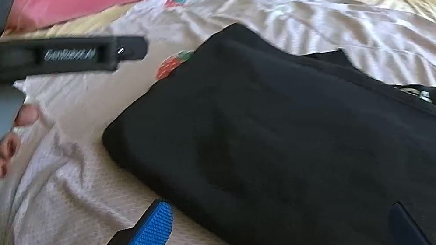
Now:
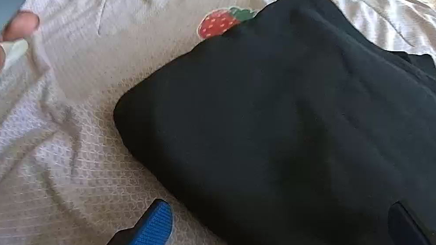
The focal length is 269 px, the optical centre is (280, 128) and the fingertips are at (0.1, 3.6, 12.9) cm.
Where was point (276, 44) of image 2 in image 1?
[203, 75]
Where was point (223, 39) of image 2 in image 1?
[167, 80]
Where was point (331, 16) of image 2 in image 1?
[248, 41]
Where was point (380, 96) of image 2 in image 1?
[281, 93]
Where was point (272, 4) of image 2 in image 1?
[203, 43]
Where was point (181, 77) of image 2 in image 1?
[140, 110]
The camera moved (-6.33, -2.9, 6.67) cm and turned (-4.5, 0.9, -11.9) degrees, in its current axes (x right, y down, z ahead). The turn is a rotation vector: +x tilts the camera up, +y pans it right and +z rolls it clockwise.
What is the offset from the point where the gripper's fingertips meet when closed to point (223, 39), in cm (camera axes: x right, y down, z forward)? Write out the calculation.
Same point in image 1: (167, 80)
Lens distortion: too large to triangulate
Depth by eye ≈ 17.4 cm
Right of the camera ≈ -3.9 cm
Down from the camera ≈ -6.1 cm
From the fingertips = (right, down, depth) - fingertips = (-3.9, -6.1, 17.4) - (0.1, 3.6, 12.9) = (-4.0, -9.7, 4.5) cm
Between the fingers? no
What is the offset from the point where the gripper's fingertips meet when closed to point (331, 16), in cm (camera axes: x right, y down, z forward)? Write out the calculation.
Same point in image 1: (248, 41)
Lens distortion: significant, but it mostly cancels in the depth
Corrected for the turn = (248, 41) rotated by (4.5, -0.9, 11.9) degrees = (264, 12)
Disparity in x = 264 - 331 = -67 px
Pixels from centre = 264 - 280 = -16 px
Depth = (focal length * move right - pixels from centre * move ahead) / disparity = (269 * (-6.33) - (-16) * 6.67) / (-67) = (-1702.77 - (-106.72)) / (-67) = -1596.05 / (-67) = 23.8 cm
Right of the camera ≈ 4.8 cm
Down from the camera ≈ -10.7 cm
From the fingertips = (right, down, depth) - fingertips = (4.8, -10.7, 23.8) - (0.1, 3.6, 12.9) = (4.7, -14.3, 10.9) cm
Between the fingers? no
